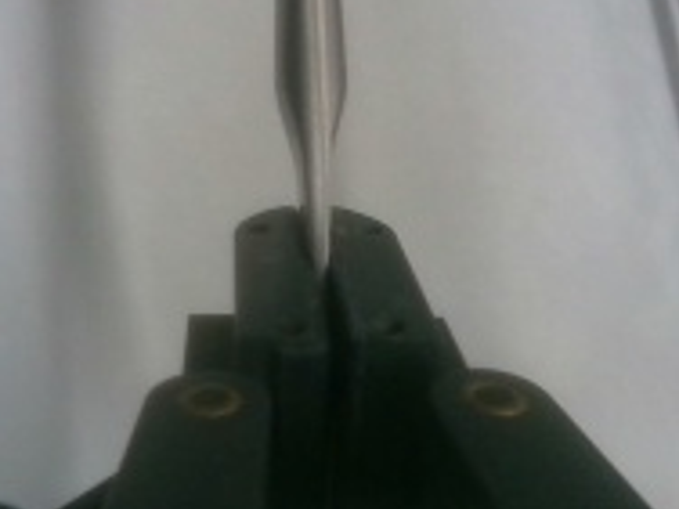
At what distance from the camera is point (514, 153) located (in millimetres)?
192

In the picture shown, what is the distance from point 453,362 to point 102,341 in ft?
0.258

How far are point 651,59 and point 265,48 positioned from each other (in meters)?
0.116

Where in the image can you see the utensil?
(305,1)

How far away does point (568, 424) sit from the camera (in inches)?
2.77

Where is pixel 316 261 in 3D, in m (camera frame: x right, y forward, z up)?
(-0.003, 0.093, -0.001)

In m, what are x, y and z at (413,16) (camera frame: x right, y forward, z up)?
(0.017, 0.183, 0.055)

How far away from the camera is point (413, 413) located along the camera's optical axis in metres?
0.078

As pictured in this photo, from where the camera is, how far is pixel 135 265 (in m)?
0.142

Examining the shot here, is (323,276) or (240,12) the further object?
(240,12)

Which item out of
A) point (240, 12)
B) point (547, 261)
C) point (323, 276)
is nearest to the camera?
point (323, 276)

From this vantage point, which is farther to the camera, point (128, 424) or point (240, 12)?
point (240, 12)

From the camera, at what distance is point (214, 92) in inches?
6.11

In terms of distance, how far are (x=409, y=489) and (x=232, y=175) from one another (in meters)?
0.089

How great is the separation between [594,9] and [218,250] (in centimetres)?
12.7

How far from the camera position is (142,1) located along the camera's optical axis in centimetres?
15.0

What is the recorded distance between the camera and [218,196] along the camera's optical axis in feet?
0.501

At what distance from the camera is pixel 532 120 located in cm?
19.7
